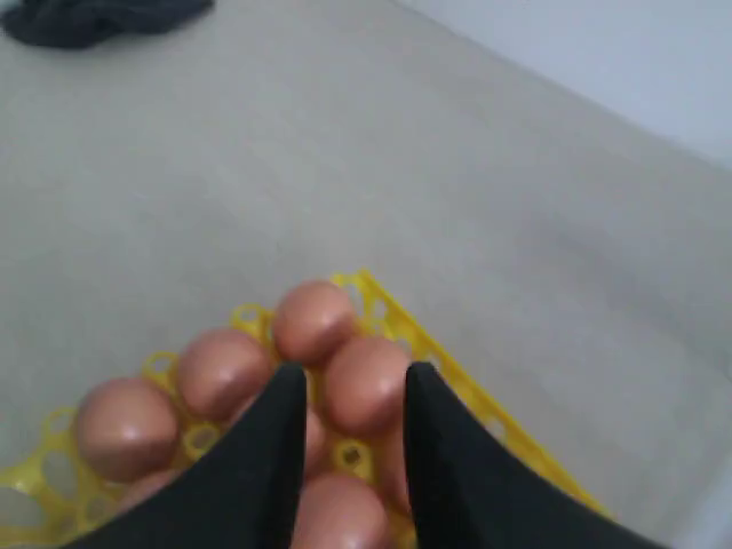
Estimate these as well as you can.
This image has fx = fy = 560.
Looking at the image, how far left or right of the fingertips is the yellow tray @ [368, 284]? Report lengths in cm. right 0.6
Test item: indicate whether the brown eggs @ [311, 320] is located left or right of the gripper. left
Depth estimate for the yellow tray @ [368, 284], please. Report lengths in cm. Leave out the unit. 36.8
After a 30 cm push forward along its pointing axis, is the end effector still shy of the brown eggs @ [311, 320]? no
